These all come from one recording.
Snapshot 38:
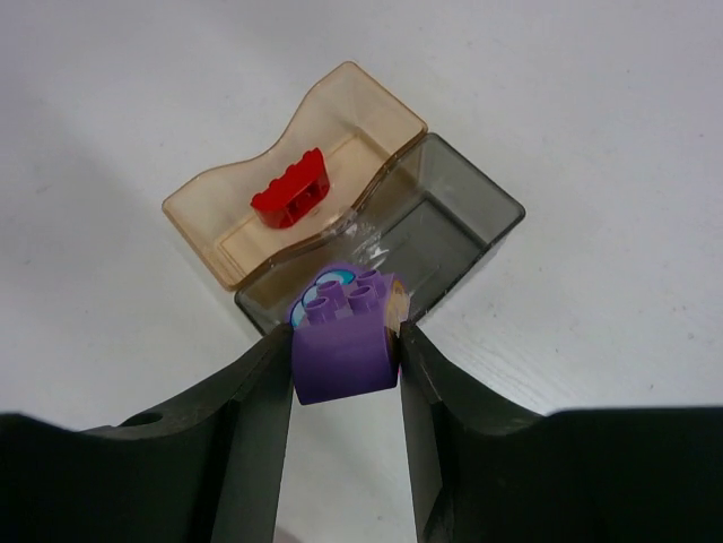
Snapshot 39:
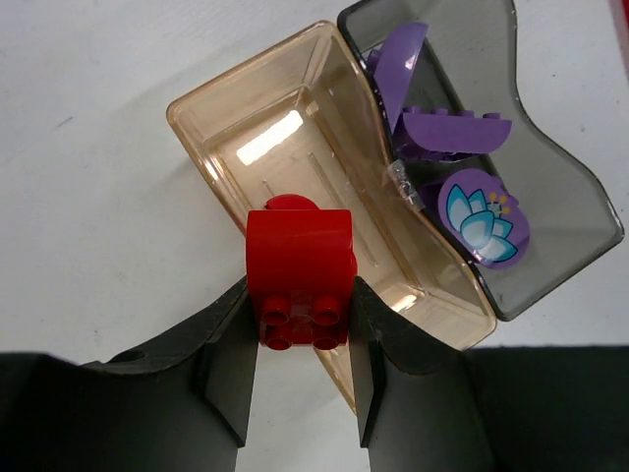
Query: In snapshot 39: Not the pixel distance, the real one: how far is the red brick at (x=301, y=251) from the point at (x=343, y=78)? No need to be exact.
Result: I'd say 4 inches.
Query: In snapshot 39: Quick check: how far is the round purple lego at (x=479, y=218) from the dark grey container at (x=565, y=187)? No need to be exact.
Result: About 2 inches, straight-line.
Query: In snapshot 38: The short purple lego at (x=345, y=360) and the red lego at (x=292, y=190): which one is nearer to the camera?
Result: The closer one is the short purple lego.
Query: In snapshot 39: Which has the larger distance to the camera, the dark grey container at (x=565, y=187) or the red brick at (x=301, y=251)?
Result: The dark grey container, by depth.
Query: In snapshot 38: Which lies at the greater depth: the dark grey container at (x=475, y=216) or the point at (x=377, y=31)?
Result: I'd go with the point at (x=377, y=31).
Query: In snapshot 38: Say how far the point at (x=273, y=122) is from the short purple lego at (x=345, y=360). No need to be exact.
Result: Around 11 inches, point to point.
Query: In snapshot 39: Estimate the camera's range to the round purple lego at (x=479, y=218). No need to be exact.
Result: The camera is 8 inches from the round purple lego at (x=479, y=218).
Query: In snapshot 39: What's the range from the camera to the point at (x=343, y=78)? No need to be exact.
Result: Close to 7 inches.
